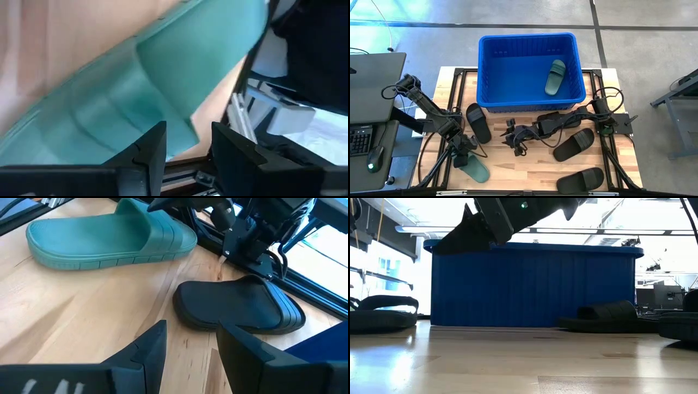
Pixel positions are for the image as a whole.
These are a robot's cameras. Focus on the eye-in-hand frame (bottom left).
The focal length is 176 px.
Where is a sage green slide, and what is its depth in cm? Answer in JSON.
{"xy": [109, 233], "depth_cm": 29.5}
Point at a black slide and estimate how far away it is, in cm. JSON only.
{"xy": [238, 304], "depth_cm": 30.2}
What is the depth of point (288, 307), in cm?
29.3
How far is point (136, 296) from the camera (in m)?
0.272
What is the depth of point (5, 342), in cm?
17.6
